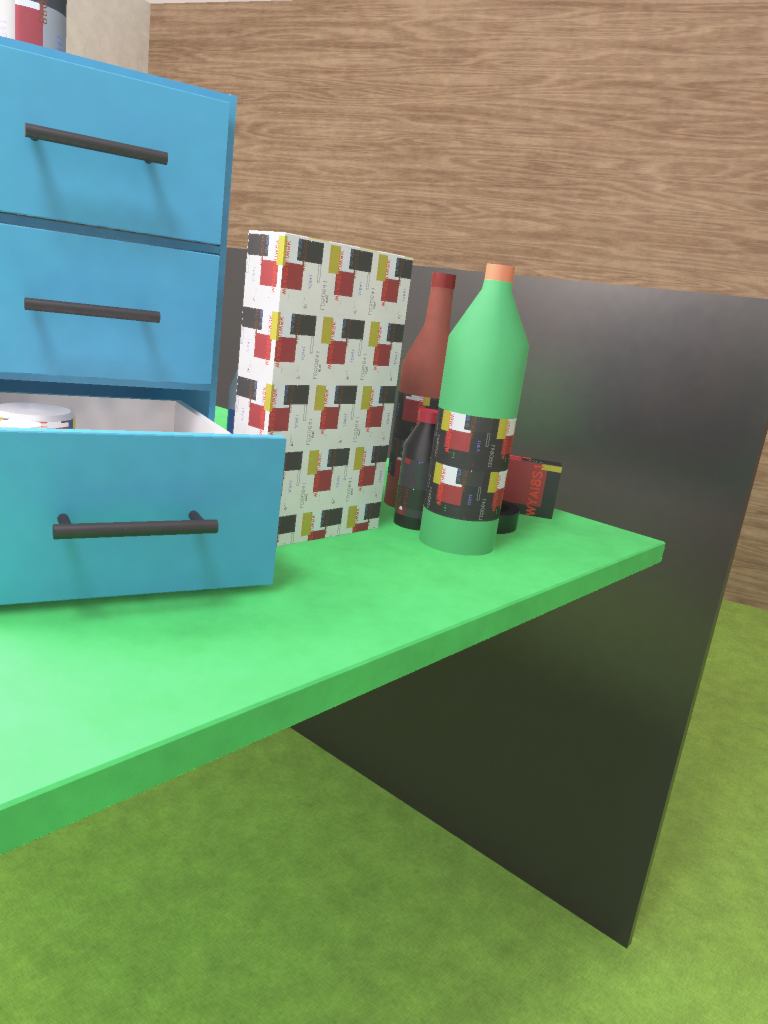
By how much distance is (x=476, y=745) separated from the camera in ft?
5.408

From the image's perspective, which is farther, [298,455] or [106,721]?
[298,455]

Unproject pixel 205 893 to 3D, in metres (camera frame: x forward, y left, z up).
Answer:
(1.467, 0.342, -0.732)

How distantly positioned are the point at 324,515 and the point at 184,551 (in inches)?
9.22

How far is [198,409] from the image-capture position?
0.868 metres

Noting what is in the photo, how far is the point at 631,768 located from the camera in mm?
1417

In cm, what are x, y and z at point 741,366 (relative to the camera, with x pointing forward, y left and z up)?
(120.9, -56.5, 23.0)

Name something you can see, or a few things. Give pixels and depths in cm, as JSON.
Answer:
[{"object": "box", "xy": [322, 374], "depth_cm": 77.7}]

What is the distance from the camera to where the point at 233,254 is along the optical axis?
77.65 inches

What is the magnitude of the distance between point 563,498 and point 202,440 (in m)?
0.965

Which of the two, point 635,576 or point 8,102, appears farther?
point 635,576

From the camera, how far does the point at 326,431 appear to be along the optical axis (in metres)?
0.803

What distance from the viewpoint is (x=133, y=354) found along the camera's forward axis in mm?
767

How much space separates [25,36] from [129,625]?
678 millimetres

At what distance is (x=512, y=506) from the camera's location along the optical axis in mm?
998

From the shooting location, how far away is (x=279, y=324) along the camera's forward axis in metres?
0.720

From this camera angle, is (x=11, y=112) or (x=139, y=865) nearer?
(x=11, y=112)

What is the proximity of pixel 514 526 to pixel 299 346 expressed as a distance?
379 millimetres
